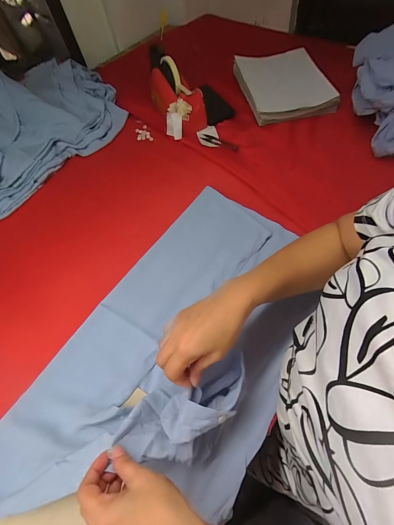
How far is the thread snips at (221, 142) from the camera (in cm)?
63.9
